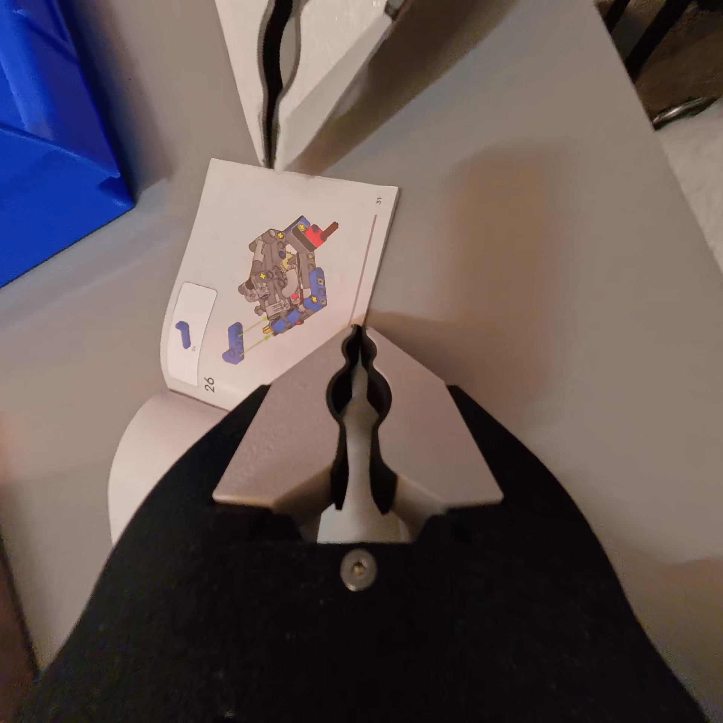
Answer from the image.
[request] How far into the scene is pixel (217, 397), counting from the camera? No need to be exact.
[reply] around 17 centimetres
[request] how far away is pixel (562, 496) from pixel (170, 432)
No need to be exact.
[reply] around 17 centimetres
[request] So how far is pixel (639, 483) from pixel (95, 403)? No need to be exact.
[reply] around 30 centimetres
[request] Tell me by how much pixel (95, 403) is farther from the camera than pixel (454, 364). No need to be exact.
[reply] around 4 centimetres
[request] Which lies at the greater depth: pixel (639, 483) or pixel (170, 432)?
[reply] pixel (170, 432)
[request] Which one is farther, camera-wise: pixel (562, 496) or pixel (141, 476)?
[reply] pixel (141, 476)
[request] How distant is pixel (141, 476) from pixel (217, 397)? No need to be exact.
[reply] around 5 centimetres
